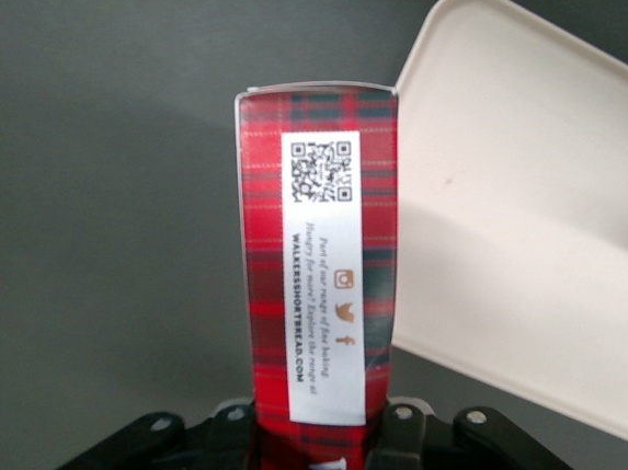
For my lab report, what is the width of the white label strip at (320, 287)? 17 millimeters.
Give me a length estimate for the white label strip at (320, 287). 68 millimeters.
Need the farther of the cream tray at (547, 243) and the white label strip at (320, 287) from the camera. The cream tray.
